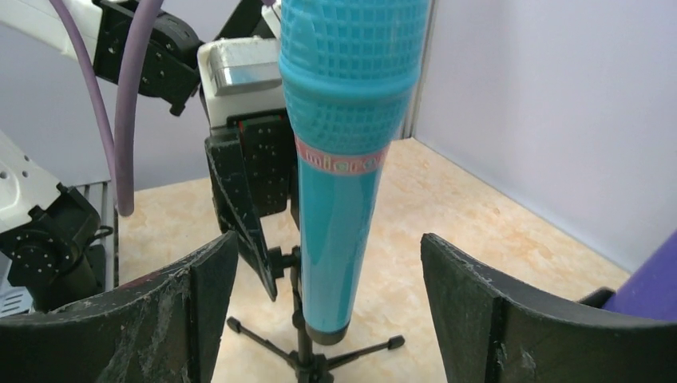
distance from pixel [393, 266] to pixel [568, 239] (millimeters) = 333
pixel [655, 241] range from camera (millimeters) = 532
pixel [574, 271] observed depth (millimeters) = 538
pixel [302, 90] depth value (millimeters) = 102
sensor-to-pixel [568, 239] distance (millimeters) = 606
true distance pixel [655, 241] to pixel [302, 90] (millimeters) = 671
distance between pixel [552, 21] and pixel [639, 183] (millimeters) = 306
